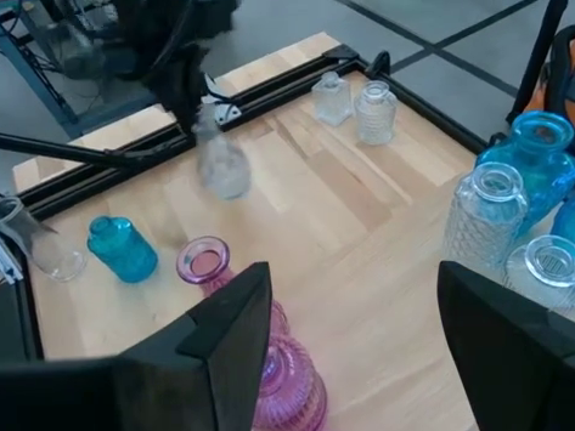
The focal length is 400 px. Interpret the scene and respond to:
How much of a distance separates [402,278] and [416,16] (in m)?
2.710

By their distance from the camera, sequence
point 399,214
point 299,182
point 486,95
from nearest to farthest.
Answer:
1. point 399,214
2. point 299,182
3. point 486,95

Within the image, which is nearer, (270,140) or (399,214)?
(399,214)

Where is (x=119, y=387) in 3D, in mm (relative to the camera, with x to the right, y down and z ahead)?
(-16, 17, 40)

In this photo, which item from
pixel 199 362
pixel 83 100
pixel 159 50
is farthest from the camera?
pixel 83 100

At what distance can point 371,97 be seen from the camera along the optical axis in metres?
0.650

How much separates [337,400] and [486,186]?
0.208m

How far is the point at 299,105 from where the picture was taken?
0.811m

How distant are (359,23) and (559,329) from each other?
2902mm

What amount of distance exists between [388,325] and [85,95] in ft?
7.938

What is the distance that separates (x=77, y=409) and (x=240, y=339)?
33 mm

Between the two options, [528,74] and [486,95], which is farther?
[486,95]

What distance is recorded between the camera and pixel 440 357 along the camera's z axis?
32.9 cm

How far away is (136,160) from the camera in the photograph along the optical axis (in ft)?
2.451

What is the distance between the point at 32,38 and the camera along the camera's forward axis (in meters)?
2.578

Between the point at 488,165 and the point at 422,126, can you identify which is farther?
the point at 422,126

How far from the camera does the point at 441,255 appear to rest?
15.27 inches

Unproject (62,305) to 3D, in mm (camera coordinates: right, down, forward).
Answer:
(-327, 132, 611)

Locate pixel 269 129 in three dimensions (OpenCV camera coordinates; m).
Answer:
(-0.034, -0.169, 0.780)

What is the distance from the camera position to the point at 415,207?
0.431m

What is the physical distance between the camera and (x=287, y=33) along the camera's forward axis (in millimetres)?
2664

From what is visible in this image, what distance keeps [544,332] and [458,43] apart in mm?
2685

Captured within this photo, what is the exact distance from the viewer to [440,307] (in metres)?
0.097
